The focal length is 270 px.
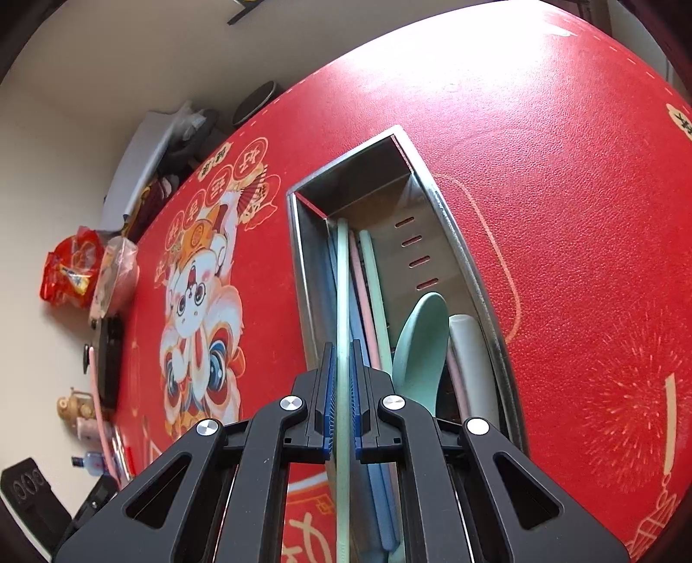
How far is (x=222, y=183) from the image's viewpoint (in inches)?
14.08

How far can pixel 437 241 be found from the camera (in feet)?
0.524

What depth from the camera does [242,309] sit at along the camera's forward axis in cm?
24.3

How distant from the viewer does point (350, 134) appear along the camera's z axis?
235 mm

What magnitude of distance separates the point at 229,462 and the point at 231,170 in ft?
1.297

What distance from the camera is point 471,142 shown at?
16.4 cm

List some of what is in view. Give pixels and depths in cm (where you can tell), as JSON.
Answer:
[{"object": "white spoon", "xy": [469, 346], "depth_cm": 11.2}, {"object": "pale green chopstick", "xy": [342, 282]}, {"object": "green spoon", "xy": [421, 341], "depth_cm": 10.9}, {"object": "steel tray", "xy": [458, 242], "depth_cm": 11.3}]

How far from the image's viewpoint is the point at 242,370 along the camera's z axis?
221 mm

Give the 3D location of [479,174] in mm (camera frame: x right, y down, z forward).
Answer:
(95, -78, 155)

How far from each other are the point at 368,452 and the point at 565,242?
0.152 meters

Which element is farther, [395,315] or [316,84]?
[316,84]

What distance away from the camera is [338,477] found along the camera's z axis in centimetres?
10.8

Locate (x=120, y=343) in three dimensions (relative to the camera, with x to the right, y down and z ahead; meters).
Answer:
(-0.544, 0.137, 0.480)

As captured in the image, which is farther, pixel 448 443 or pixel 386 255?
pixel 386 255

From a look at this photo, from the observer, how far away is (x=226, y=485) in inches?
2.26

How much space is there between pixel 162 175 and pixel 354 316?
1.010 metres

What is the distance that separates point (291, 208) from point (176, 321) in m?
0.260

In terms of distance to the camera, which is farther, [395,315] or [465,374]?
[395,315]
